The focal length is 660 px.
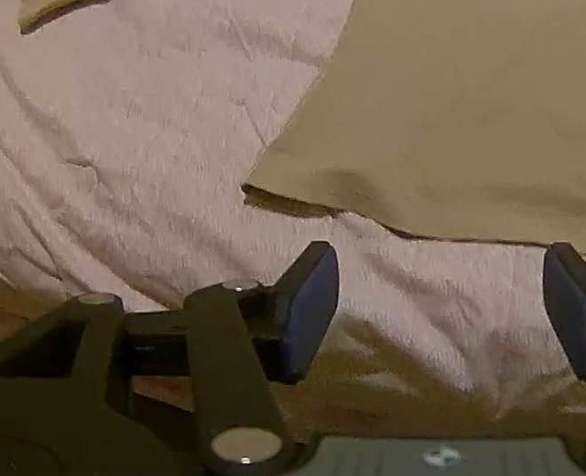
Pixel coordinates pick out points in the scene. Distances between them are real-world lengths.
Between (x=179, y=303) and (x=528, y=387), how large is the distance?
10.48 inches

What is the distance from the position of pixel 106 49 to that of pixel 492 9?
1.246ft

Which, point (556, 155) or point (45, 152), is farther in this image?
point (45, 152)

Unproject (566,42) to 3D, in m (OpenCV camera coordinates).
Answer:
(0.232, -0.164, 0.509)

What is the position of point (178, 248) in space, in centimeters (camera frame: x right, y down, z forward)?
(-8.9, 1.0, 51.1)

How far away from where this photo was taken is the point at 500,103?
1.642 feet

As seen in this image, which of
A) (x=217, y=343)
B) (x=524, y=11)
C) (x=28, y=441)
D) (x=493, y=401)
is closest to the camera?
(x=28, y=441)

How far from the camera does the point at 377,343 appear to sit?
462mm

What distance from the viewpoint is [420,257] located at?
46.3 cm

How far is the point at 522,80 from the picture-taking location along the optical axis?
0.504 m

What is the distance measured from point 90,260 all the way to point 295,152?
0.202m

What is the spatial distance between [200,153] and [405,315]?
21.3 centimetres

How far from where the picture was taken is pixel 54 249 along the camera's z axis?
556mm

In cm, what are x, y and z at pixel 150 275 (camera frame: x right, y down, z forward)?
(-11.4, 3.3, 52.2)

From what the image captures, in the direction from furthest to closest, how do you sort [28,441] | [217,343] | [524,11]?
[524,11]
[217,343]
[28,441]

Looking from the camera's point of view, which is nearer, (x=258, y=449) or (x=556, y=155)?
(x=258, y=449)

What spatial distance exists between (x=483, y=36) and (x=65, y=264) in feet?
1.356

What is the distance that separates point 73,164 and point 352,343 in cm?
29.6

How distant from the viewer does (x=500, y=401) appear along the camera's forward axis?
1.466 ft

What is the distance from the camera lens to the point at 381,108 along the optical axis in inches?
20.46

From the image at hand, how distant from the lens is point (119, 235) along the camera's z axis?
53.4cm

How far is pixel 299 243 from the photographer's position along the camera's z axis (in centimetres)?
48.6

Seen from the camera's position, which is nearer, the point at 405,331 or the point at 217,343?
the point at 217,343
